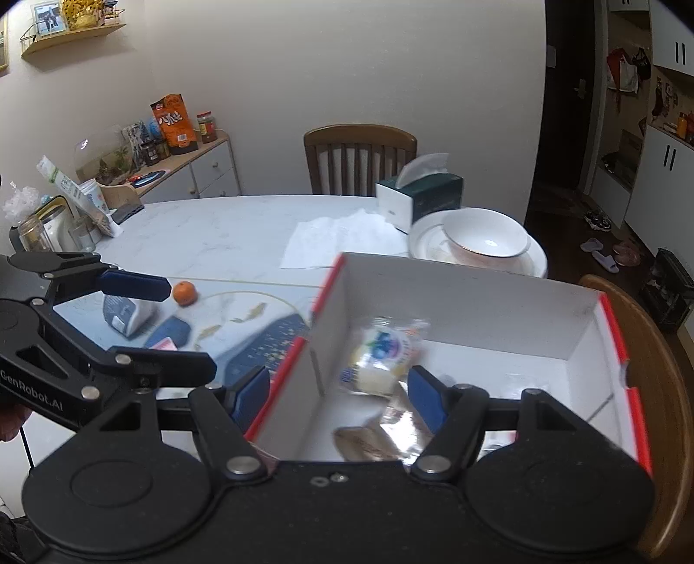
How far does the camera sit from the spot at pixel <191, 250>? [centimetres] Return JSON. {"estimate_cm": 56.6}
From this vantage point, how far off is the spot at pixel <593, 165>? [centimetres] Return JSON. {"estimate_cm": 202.0}
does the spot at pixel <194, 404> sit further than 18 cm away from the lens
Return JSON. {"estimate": false}
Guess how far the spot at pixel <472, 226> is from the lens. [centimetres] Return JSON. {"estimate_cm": 40.5}
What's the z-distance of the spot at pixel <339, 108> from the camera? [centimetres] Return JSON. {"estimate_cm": 109.6}
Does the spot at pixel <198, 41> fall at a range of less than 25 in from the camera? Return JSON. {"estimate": false}
